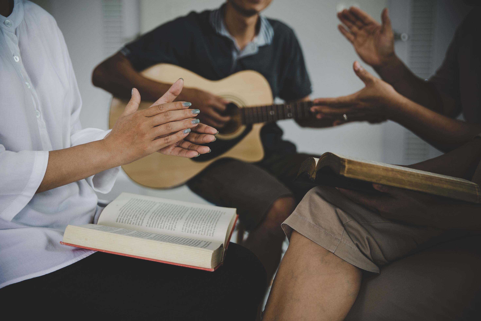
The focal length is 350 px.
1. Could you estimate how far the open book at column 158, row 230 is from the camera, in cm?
approx. 56.6 cm
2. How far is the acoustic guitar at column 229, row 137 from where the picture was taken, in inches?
approx. 43.8 in
